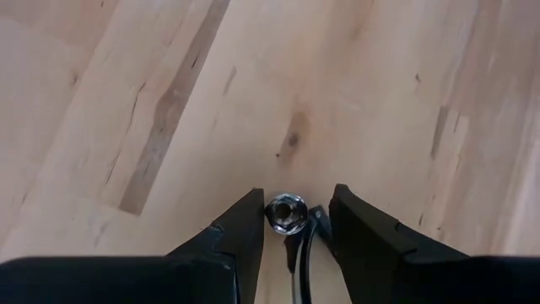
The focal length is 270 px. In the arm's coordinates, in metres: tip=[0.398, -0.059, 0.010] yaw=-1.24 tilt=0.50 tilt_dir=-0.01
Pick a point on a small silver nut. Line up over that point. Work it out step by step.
Small silver nut: pixel (285, 210)
Where the gripper would land: (293, 201)
Error right in the image ≈ -0.004 m
Error up in the image ≈ -0.004 m
Image right, in the arm's axes = (cos(yaw), sin(yaw)) = (cos(-1.24), sin(-1.24)) = (0.325, -0.946)
Image up, in the arm's axes = (-sin(yaw), cos(yaw)) = (0.946, 0.325)
Move = error right × image right + error up × image up = -0.004 × (0.325, -0.946) + (-0.004) × (0.946, 0.325) = (-0.005, 0.002) m
Goal = tip + move = (0.398, -0.059) + (-0.005, 0.002) = (0.393, -0.057) m
Distance to move = √((-0.005)² + 0.002²) = 0.005 m
Lined up to begin with (within 0.02 m)? 0.005 < 0.02, so yes
